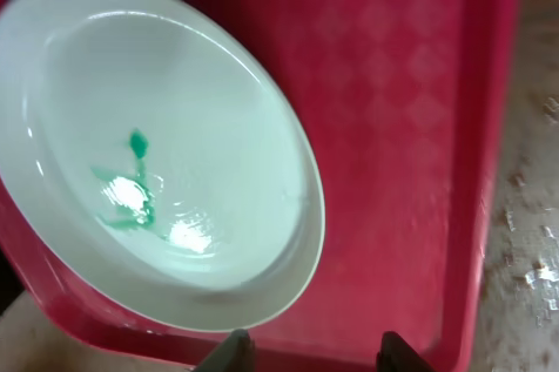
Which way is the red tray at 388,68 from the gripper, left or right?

right

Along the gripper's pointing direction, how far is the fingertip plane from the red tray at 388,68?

about 0.090 metres

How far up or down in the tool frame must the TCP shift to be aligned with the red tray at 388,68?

0.059 metres up

